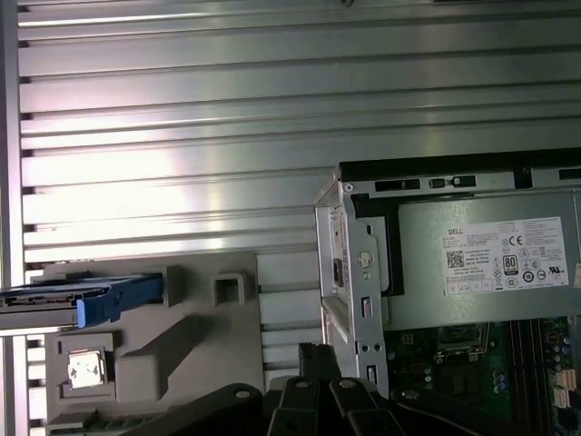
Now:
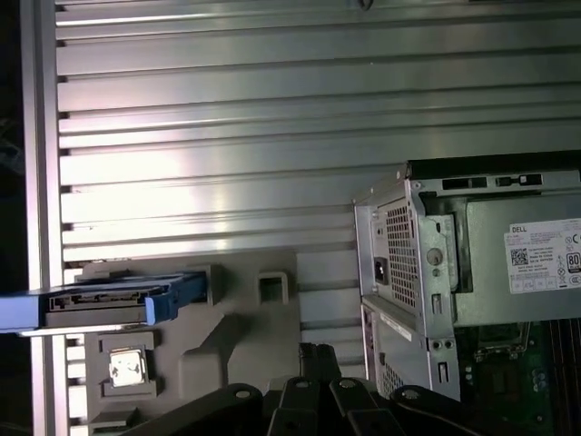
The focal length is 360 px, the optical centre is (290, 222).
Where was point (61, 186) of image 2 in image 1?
[23, 187]
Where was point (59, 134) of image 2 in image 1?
[21, 136]
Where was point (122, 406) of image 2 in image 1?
[81, 407]
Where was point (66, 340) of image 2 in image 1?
[27, 341]
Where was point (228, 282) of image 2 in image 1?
[188, 283]
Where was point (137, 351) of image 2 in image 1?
[96, 353]
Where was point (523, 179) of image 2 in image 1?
[457, 181]
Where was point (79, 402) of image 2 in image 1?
[39, 404]
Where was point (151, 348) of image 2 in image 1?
[110, 349]
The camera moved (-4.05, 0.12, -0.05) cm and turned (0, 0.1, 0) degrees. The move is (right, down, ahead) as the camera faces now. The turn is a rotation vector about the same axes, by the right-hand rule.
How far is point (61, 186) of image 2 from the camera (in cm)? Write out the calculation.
In image 1: (23, 187)
Lens distortion: small
With the camera's turn undone = (23, 187) rotated by (0, -0.1, 0) degrees = (22, 187)
Shift in x = 22 - 61 = -39 px
Pixels from centre = 22 - 290 = -268 px
Depth = (focal length * move right - pixels from centre * move ahead) / shift = (360 * (-4.05) - (-268) * (-0.05)) / (-39) = (-1458 - 13.4) / (-39) = -1471.4 / (-39) = 37.7 cm
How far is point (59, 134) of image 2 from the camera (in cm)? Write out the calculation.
In image 1: (21, 136)
Lens distortion: small
With the camera's turn undone = (21, 136) rotated by (0, -0.1, 0) degrees = (20, 136)
Shift in x = 20 - 59 = -39 px
Pixels from centre = 20 - 290 = -270 px
Depth = (focal length * move right - pixels from centre * move ahead) / shift = (360 * (-4.05) - (-270) * (-0.05)) / (-39) = (-1458 - 13.5) / (-39) = -1471.5 / (-39) = 37.7 cm
